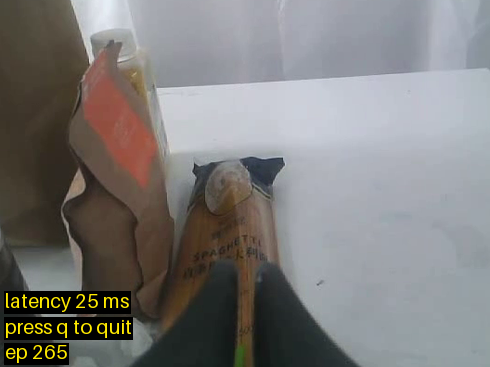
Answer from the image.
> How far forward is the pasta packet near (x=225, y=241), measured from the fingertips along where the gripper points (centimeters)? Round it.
21 centimeters.
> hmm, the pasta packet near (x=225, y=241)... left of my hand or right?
Left.
